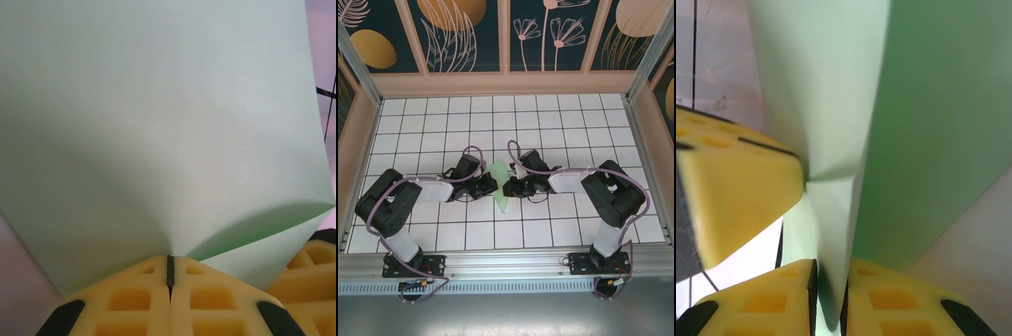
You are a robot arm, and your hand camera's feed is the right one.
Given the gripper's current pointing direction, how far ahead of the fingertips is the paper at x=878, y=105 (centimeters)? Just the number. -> 1.6
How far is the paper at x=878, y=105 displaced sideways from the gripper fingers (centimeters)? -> 1.5 to the right
